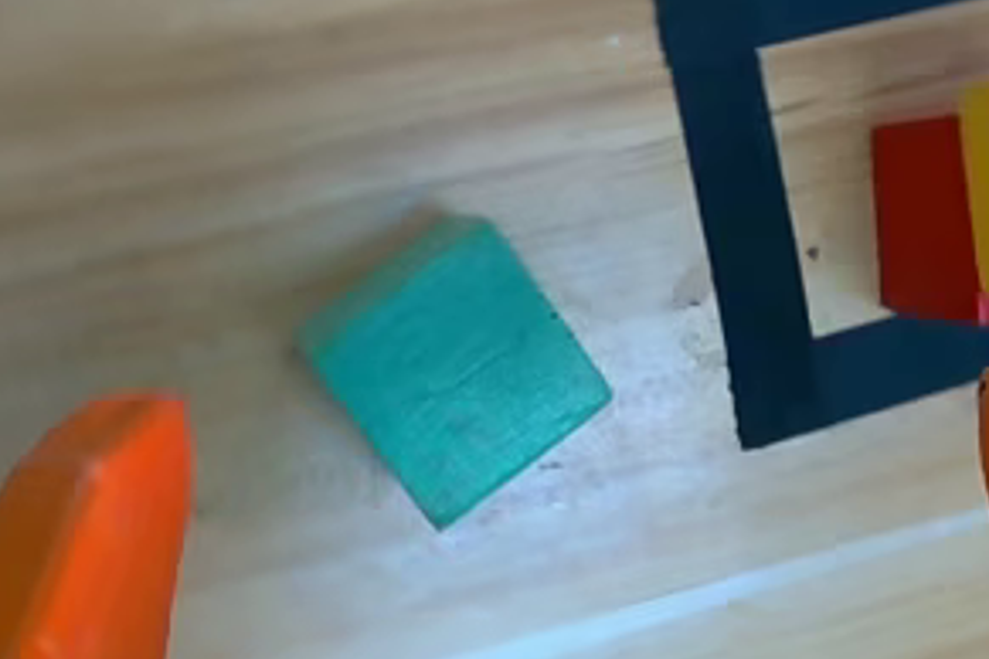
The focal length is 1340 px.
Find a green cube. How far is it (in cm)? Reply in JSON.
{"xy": [460, 371], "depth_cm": 23.2}
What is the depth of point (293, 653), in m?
0.274
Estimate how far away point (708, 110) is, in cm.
27.8
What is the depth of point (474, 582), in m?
0.279
